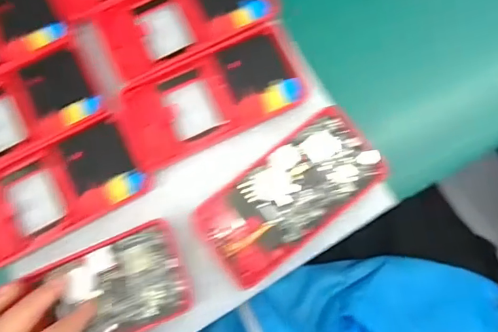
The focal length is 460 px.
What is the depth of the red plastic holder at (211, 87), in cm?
31.9
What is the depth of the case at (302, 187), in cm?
30.2
